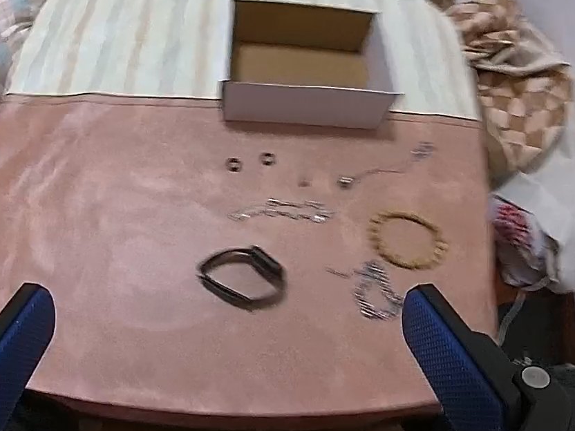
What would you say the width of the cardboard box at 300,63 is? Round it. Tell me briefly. 18cm, roughly.
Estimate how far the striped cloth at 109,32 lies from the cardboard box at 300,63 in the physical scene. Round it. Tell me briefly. Best guess: 24cm.
